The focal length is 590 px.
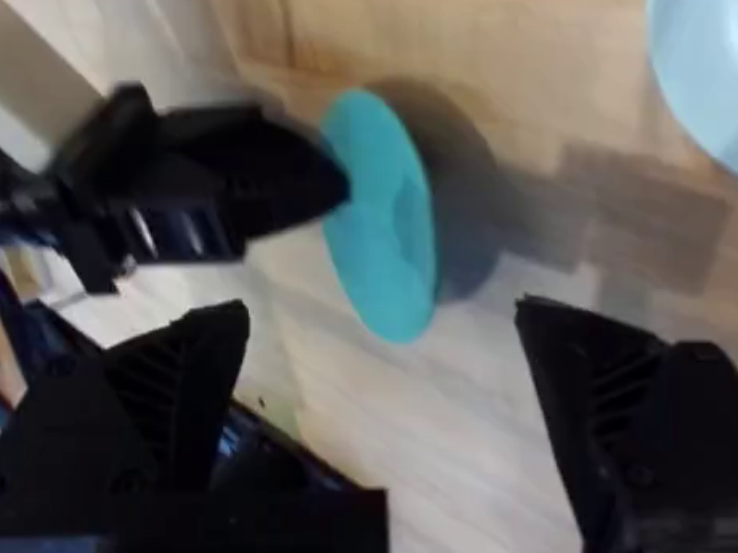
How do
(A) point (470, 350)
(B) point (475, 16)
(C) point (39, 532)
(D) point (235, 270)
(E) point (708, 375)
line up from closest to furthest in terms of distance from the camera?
1. (C) point (39, 532)
2. (E) point (708, 375)
3. (B) point (475, 16)
4. (A) point (470, 350)
5. (D) point (235, 270)

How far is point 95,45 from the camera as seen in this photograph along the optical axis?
1.332 ft

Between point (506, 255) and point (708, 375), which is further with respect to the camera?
point (506, 255)

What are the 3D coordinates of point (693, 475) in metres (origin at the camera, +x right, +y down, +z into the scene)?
(0.060, 0.037, 0.108)

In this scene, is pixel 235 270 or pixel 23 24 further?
pixel 235 270

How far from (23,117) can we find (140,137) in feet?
0.17

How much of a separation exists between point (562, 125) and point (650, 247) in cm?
5.7

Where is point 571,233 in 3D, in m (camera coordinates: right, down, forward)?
(0.082, -0.018, 0.237)

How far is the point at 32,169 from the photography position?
264 mm

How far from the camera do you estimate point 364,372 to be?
14.61 inches

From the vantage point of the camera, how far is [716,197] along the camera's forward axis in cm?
19.6

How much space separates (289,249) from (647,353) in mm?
253

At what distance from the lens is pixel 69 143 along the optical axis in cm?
26.5

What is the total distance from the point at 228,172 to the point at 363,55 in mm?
82

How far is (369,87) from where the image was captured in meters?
0.27

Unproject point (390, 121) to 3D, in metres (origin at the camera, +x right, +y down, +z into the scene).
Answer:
(0.009, -0.063, 0.235)

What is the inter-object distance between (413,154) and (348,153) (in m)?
0.06

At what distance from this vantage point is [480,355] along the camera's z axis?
299 mm

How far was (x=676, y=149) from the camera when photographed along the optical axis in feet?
0.65

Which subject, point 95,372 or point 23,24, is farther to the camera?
point 23,24

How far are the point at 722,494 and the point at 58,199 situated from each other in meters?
0.25

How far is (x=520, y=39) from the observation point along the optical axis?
216 mm

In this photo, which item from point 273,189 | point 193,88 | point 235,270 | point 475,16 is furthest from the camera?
point 235,270
